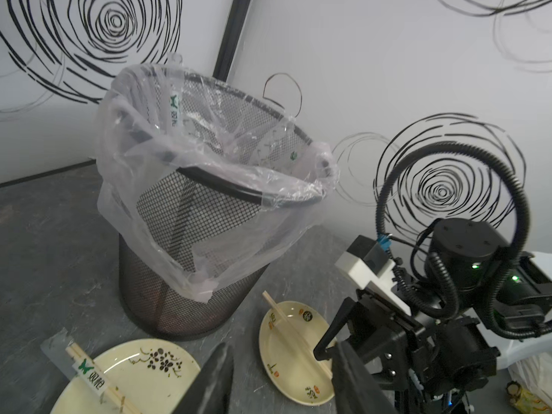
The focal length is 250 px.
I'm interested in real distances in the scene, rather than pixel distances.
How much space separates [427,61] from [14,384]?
81.4 centimetres

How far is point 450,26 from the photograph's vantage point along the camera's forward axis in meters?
0.514

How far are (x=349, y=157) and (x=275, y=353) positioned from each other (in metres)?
0.496

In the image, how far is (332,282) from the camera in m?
0.578

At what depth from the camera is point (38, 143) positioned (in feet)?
1.484

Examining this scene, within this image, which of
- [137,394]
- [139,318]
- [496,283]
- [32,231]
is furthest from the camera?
[32,231]

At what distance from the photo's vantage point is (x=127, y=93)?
0.748 feet

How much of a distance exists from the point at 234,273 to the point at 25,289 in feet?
0.932

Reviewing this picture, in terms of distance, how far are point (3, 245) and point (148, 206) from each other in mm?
295

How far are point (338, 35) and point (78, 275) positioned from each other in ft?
2.234

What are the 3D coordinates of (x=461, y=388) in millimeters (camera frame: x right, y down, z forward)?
(288, 263, 381)

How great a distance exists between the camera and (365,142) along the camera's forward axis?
65.9 cm

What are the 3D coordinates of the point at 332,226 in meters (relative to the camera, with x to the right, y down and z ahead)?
(0.178, 0.056, 0.786)

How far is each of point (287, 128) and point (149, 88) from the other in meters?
0.178

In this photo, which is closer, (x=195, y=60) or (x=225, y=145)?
(x=225, y=145)

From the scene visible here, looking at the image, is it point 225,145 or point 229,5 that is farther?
point 229,5

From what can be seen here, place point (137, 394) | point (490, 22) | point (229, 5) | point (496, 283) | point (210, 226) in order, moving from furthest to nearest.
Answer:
point (229, 5)
point (490, 22)
point (137, 394)
point (496, 283)
point (210, 226)

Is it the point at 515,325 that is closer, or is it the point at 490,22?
the point at 515,325

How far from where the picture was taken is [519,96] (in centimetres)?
50.8

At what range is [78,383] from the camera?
27.0cm

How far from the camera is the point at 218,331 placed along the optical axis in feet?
1.268

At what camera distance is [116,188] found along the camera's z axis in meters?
0.200

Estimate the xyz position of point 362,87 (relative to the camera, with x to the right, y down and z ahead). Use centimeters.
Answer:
(21.3, -27.7, 61.8)
